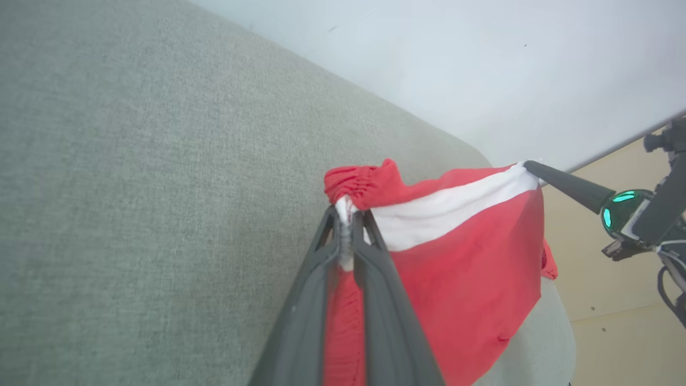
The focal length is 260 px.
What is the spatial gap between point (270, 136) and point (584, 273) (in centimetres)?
136.1

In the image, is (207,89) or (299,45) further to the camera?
(299,45)

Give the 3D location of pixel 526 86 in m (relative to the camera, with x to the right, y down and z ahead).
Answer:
(0.477, -0.310, 0.662)

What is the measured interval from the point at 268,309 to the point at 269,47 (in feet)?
0.954

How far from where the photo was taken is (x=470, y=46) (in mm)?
539

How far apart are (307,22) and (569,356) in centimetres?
71.1

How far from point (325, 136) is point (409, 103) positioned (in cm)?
46.3

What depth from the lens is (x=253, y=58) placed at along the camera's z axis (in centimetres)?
26.3

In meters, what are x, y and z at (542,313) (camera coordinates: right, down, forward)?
(0.314, 0.174, 0.398)

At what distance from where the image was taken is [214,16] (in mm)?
269

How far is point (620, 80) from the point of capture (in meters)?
0.690

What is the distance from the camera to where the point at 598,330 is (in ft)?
3.051

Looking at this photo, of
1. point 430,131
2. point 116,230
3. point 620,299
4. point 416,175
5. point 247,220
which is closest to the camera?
point 116,230

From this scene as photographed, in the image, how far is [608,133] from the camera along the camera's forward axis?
0.925 m

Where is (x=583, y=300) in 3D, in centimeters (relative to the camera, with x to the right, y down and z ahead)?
(96.7, 39.3, 100.4)

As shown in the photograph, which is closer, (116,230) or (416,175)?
(116,230)

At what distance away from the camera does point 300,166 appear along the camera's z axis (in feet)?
0.717

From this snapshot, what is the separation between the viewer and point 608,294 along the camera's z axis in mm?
960

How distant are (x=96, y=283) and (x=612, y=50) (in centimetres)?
101.1

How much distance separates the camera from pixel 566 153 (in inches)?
39.17

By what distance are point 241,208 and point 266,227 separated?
0.066ft

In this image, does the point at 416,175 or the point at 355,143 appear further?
the point at 416,175

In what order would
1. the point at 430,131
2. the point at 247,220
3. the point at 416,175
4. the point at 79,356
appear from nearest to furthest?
the point at 79,356, the point at 247,220, the point at 416,175, the point at 430,131
